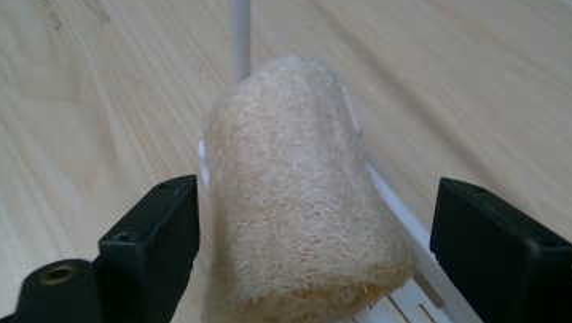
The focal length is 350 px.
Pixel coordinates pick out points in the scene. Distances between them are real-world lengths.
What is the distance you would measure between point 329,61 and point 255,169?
0.151 m

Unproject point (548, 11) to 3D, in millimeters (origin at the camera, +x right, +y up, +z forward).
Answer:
(194, 111, 260)

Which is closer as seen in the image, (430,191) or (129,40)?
(430,191)

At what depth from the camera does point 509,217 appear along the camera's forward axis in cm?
7.4

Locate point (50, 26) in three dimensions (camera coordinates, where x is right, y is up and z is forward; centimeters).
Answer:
(-14.2, 8.2, 20.7)

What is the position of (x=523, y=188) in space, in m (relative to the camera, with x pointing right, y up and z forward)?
(0.124, -0.014, 0.181)

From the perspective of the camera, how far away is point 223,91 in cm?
19.3

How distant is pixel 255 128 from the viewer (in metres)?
0.085

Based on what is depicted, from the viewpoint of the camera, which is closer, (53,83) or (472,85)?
(53,83)

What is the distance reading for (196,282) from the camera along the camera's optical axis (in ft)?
0.447

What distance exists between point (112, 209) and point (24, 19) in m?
0.145

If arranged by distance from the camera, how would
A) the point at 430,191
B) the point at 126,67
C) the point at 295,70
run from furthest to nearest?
the point at 126,67 > the point at 430,191 > the point at 295,70

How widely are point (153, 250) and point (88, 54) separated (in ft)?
0.580

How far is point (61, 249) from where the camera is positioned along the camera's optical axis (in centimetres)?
14.3

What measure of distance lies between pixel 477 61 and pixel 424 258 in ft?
0.477

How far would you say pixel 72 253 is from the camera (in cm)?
14.2

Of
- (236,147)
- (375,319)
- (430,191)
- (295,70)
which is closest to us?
(236,147)

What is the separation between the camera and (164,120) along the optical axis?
18.0 cm

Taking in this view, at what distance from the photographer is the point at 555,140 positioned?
0.653 ft

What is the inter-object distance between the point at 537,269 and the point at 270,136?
0.061 m

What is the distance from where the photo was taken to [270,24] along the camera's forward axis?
0.225 meters

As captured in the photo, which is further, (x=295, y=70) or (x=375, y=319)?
(x=375, y=319)

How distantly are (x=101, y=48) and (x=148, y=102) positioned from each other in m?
0.052
